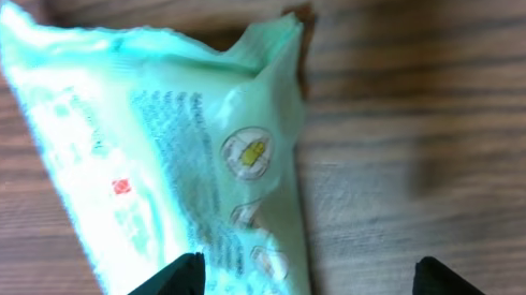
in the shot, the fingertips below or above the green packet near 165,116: Below
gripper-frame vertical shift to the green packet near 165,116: Up 4.0 centimetres
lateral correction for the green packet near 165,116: Left
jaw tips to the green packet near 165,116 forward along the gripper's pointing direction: 1.6 centimetres
